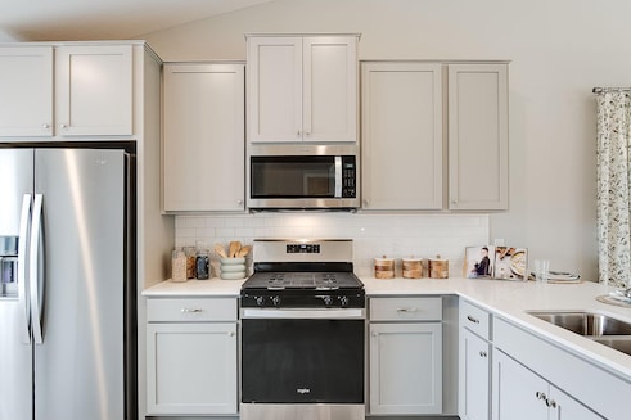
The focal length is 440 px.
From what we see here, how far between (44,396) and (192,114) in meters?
1.98

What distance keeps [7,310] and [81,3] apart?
196cm

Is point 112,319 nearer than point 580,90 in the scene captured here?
Yes

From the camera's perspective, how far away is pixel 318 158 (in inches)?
117

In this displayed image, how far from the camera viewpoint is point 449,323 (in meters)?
2.75

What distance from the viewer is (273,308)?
2.62 m

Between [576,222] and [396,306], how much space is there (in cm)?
170

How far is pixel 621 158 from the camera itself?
3224 mm

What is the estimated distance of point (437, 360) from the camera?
273 centimetres

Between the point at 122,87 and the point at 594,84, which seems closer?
the point at 122,87

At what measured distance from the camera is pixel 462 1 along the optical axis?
3478mm

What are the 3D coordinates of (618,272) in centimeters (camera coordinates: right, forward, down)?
(217, 319, 46)

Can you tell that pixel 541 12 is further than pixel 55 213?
Yes

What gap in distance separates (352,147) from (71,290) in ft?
6.44

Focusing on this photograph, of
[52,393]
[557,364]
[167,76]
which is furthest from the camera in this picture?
[167,76]

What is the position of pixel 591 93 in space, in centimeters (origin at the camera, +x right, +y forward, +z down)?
(208, 343, -88)

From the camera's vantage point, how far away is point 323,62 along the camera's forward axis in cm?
297

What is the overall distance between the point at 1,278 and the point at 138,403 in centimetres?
113

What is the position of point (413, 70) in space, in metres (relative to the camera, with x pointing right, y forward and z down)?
(0.66, 3.06, -0.95)

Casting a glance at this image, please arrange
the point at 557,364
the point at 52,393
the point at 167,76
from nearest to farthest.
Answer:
the point at 557,364
the point at 52,393
the point at 167,76

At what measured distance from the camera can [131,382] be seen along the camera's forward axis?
107 inches

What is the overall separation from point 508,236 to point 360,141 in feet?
4.58

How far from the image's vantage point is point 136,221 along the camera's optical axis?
278 centimetres
